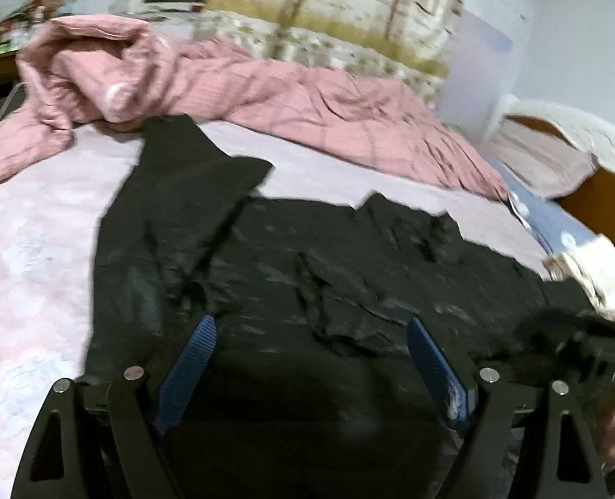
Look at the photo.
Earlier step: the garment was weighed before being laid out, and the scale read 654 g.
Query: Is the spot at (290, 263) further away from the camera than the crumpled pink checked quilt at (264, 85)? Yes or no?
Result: no
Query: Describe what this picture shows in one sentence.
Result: A gripper with two dark fingers is held over a black garment spread out on a bed, with a bunched-up pink quilt behind it and a patterned curtain in the background.
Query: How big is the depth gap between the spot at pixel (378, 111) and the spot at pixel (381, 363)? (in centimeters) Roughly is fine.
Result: approximately 59 cm
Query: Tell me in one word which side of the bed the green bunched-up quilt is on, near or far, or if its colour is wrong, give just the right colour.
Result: Pink
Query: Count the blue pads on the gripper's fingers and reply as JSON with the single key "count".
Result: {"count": 2}
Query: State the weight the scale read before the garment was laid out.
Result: 654 g
